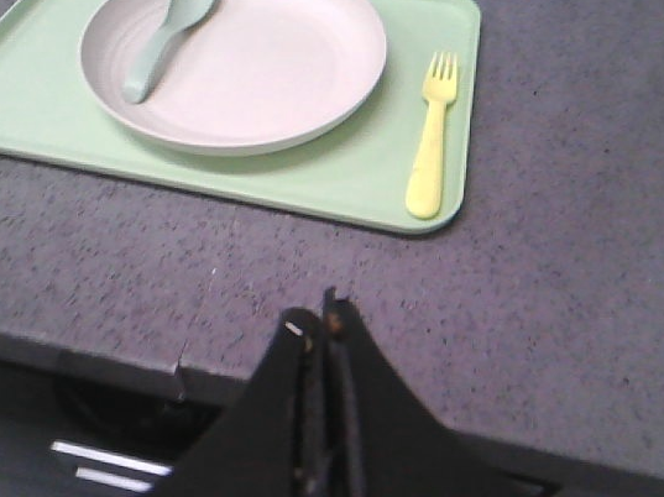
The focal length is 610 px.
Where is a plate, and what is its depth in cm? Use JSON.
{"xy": [286, 57], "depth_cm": 48.6}
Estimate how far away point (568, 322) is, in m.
0.343
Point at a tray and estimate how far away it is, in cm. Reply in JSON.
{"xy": [17, 98], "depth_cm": 44.8}
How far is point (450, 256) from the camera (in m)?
0.370
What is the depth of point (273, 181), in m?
0.403
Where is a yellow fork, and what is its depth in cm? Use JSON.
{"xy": [424, 188], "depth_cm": 39.0}
